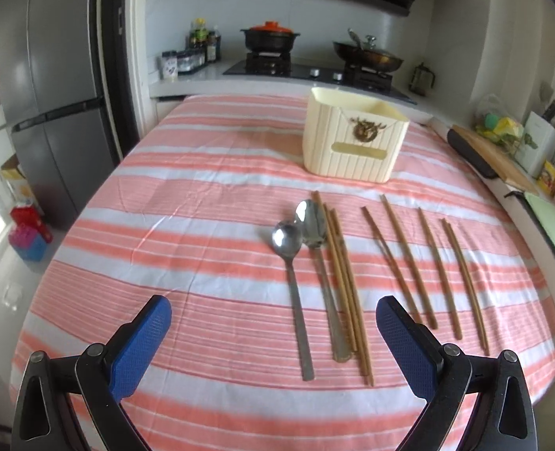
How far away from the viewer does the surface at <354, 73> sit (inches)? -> 32.8 in
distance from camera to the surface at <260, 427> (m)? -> 0.146 m
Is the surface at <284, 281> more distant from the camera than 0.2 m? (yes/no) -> yes
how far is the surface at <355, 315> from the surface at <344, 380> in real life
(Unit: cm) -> 6.9 cm
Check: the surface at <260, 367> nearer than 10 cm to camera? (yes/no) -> no
